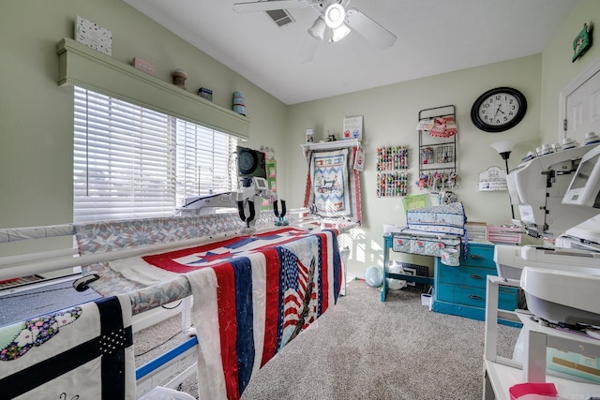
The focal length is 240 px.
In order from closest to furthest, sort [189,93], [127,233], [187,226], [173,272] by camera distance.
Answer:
1. [173,272]
2. [127,233]
3. [187,226]
4. [189,93]

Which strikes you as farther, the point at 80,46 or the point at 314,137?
the point at 314,137

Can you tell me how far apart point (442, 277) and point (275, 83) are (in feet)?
9.56

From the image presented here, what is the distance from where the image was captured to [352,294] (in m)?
2.77

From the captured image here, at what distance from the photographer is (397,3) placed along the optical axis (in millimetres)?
1745

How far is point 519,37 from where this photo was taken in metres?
2.13

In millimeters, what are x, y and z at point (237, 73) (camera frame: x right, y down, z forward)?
(-717, -1456, 2756)

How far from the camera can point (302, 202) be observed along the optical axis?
3.65 meters

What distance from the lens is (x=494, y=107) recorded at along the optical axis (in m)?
2.55

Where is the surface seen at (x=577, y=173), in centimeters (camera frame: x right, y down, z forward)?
(107, -10, 92)

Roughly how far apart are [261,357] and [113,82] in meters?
1.94

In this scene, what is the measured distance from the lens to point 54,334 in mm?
431

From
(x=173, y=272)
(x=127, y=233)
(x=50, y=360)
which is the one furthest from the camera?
(x=127, y=233)

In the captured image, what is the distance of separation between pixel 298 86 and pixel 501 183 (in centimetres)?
256

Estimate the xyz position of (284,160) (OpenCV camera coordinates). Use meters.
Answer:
(-0.24, -0.60, 3.68)

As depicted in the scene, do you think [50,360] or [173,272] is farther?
[173,272]

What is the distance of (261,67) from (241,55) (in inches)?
11.1

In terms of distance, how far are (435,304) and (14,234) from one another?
116 inches

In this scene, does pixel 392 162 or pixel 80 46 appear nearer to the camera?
pixel 80 46

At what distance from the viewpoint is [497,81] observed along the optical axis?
8.31ft

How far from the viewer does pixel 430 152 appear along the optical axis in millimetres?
2795

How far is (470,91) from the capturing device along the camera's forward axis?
2646 mm

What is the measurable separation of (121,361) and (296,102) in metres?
3.65
